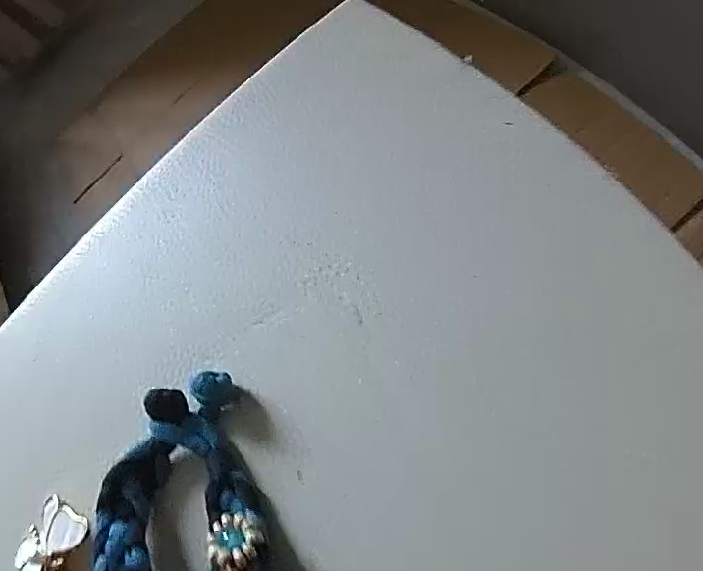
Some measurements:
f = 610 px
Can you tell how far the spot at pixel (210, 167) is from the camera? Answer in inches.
7.5 in or so.
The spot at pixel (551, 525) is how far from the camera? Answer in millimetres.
Close to 110 mm.
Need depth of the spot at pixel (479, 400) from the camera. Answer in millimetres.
Approximately 127 mm.
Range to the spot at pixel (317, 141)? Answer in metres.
Looks like 0.176 m.
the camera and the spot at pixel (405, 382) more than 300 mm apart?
No
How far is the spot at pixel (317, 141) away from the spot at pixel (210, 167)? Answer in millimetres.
Just about 38 mm.
